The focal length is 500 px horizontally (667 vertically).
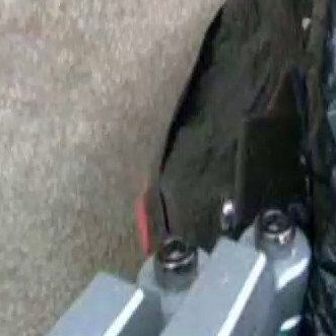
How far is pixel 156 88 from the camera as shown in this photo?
0.34m

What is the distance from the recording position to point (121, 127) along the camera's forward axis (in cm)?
33.1

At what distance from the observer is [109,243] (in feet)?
1.05

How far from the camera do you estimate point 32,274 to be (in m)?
0.30

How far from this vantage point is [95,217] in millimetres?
319

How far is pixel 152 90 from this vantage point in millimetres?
341

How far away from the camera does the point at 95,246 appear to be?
317 mm
